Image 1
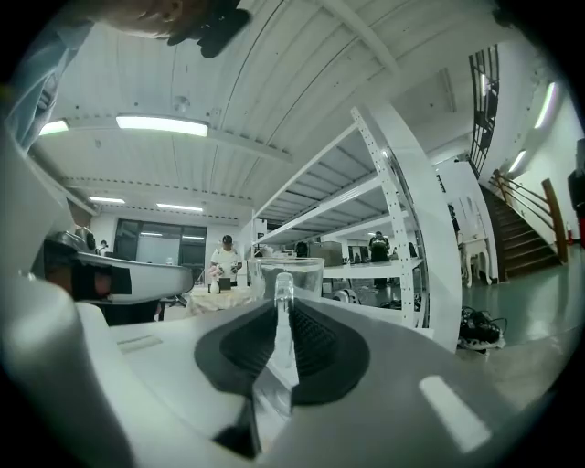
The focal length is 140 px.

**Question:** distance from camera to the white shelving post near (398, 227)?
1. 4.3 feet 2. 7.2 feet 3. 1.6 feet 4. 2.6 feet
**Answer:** 3.

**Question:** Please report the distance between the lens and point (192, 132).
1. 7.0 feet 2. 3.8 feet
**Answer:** 2.

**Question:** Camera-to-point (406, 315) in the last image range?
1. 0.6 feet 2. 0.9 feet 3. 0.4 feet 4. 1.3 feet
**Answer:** 4.

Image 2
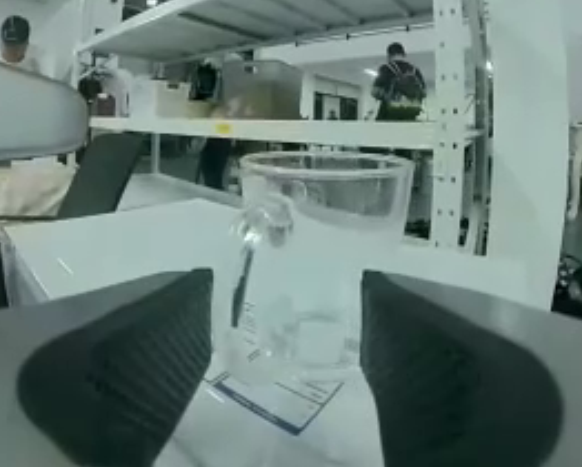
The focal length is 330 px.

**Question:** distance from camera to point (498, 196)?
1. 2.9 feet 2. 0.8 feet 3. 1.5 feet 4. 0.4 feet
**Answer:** 1.

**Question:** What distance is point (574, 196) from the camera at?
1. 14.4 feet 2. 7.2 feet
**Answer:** 2.

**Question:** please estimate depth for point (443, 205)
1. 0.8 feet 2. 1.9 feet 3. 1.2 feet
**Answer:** 2.

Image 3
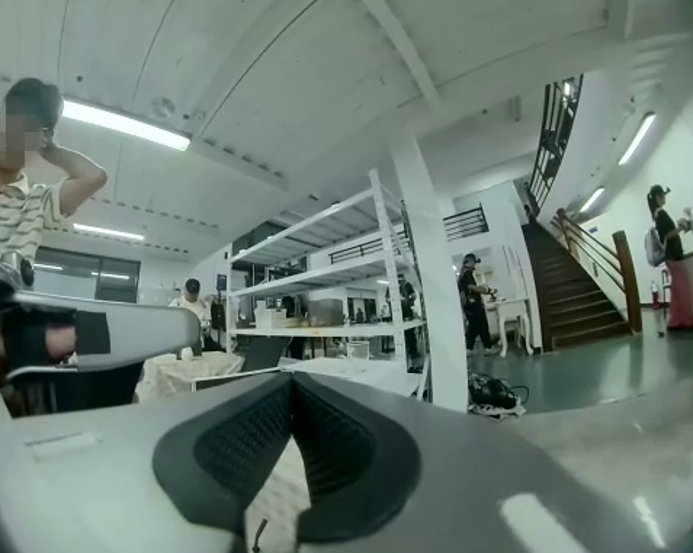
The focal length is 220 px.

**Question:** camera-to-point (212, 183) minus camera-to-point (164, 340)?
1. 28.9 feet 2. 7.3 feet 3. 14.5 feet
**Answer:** 2.

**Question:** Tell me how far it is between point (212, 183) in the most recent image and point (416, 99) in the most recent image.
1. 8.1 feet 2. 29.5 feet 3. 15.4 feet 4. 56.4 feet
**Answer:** 1.

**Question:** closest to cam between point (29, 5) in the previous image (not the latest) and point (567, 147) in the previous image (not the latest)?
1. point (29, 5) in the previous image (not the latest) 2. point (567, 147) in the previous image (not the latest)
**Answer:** 2.

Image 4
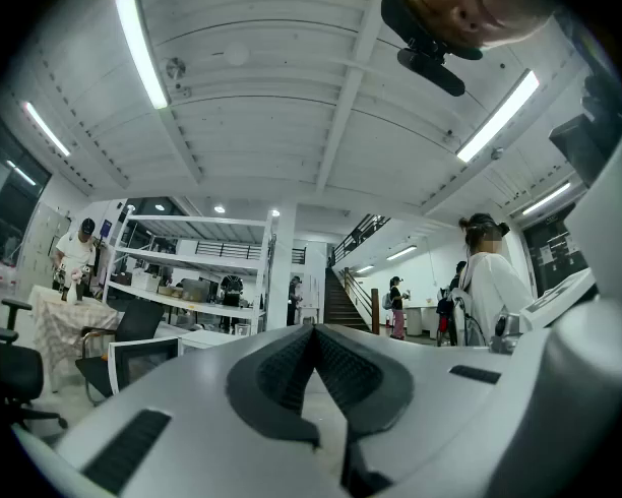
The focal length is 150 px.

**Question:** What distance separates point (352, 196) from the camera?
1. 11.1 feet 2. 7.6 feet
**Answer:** 2.

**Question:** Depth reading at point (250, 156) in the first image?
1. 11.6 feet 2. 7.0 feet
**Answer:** 2.

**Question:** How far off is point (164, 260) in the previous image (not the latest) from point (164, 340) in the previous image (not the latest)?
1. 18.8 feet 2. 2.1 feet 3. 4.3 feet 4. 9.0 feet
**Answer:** 1.

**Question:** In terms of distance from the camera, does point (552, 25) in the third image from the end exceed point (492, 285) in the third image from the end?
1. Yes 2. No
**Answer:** 1.

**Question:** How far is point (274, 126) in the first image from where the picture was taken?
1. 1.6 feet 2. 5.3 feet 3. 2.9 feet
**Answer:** 2.

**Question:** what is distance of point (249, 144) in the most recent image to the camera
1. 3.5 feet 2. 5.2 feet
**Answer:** 2.

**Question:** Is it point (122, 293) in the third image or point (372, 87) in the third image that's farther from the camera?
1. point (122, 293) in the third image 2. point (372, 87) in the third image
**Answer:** 1.

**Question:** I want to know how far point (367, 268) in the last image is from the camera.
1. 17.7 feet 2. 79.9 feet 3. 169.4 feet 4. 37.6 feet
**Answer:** 1.

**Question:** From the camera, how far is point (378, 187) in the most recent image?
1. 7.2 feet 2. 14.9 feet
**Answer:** 1.

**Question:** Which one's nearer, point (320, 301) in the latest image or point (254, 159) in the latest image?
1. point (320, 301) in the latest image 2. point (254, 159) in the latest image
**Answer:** 2.

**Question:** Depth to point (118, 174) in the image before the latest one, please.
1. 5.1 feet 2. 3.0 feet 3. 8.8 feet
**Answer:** 1.

